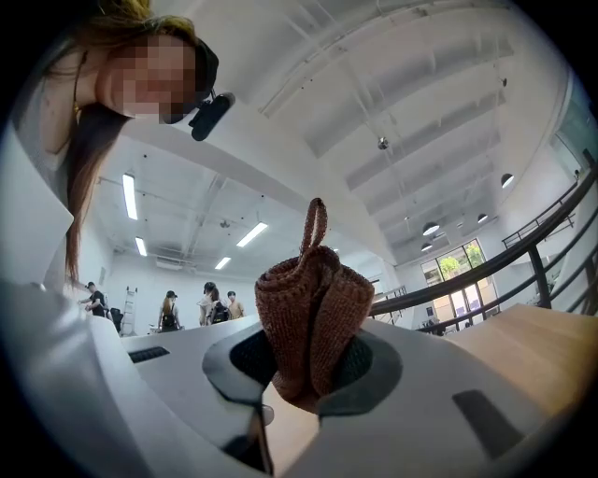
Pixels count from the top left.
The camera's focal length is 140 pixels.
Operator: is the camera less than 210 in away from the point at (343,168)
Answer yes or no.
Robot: yes
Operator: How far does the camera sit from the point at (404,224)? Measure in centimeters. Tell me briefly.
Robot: In this image, the depth of the point at (404,224) is roughly 471.7 cm.
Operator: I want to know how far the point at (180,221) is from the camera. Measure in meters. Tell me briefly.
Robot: From the viewpoint of this photo, the point at (180,221) is 3.206 m away.
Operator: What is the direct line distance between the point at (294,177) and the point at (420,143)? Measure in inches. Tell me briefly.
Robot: The distance from the point at (294,177) to the point at (420,143) is 125.7 in.
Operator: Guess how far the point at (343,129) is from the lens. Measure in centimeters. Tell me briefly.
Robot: From the viewpoint of this photo, the point at (343,129) is 205.4 cm away.
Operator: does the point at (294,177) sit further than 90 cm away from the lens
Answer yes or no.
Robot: yes
